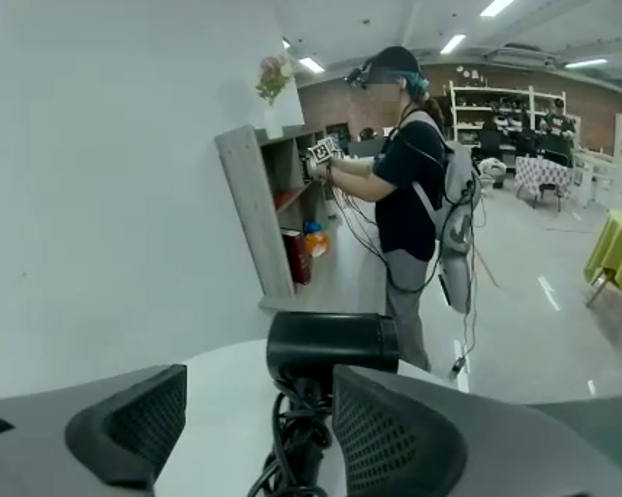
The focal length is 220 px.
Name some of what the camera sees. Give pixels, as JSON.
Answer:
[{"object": "white table", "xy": [218, 444]}]

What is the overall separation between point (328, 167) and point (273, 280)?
49.5 cm

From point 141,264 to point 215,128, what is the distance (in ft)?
1.52

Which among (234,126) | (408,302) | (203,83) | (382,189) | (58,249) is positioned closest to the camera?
(58,249)

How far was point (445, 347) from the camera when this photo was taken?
1.37 meters

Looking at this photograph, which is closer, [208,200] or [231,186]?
[208,200]

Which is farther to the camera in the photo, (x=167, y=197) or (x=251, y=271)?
(x=251, y=271)

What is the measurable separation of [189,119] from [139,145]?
0.19m

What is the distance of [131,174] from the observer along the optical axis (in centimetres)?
34.0

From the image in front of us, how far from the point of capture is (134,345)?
33.7 cm

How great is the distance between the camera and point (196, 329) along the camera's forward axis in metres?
0.52

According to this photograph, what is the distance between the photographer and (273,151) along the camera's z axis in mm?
867

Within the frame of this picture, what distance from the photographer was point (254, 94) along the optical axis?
789 millimetres

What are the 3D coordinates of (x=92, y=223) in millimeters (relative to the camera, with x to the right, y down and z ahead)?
(-379, -50, 267)

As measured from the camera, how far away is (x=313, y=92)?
541.0cm

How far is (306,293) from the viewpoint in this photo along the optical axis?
848 millimetres

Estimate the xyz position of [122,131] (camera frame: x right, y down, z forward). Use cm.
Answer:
(-36.4, -24.8, 31.0)

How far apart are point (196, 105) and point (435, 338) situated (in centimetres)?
183.2
